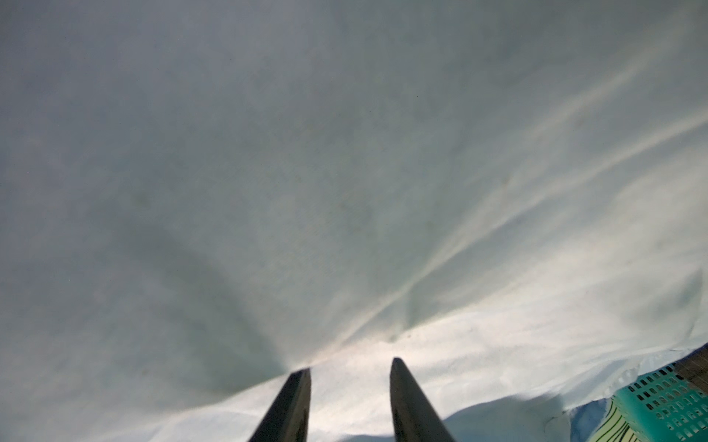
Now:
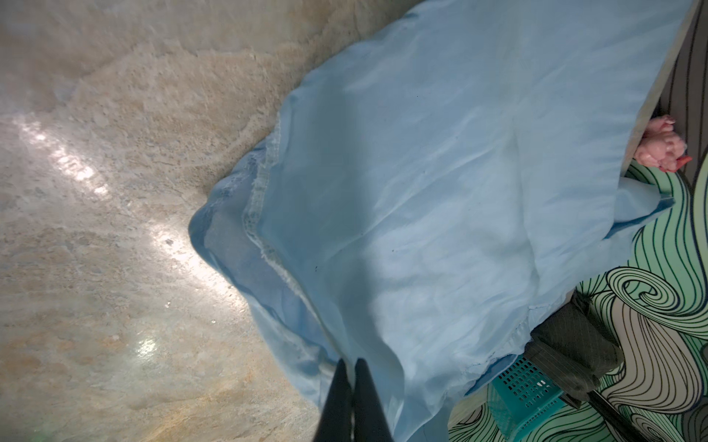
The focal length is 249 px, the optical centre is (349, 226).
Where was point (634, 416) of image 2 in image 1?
out of view
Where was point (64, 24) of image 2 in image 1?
out of view
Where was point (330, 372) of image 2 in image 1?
moved
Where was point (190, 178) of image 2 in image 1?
out of view
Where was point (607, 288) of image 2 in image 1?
out of view
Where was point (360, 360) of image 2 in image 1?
on the gripper
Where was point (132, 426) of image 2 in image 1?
out of view
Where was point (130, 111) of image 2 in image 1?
out of view
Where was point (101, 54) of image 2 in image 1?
out of view
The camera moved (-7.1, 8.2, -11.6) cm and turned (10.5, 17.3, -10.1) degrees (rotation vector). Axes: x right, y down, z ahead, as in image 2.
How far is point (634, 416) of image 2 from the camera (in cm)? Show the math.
In image 1: out of view, so can't triangulate
Depth ≈ 66.2 cm
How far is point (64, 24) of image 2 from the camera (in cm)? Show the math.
In image 1: out of view, so can't triangulate
Depth ≈ 9.3 cm
